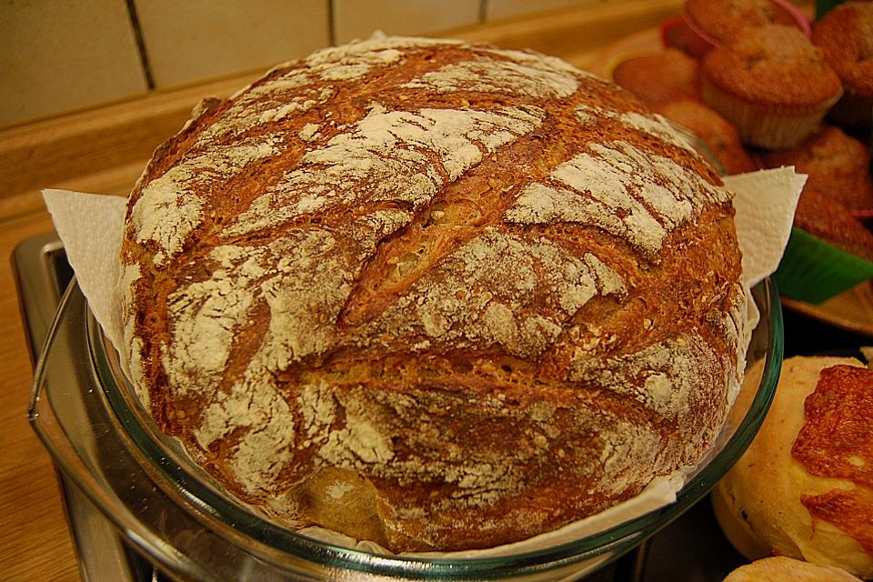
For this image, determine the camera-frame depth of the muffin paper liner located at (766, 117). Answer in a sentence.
I'd estimate 57 cm.
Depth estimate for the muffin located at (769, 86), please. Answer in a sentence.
It's roughly 57 cm from the lens.
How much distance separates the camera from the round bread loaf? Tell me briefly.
Estimated at 37 cm.
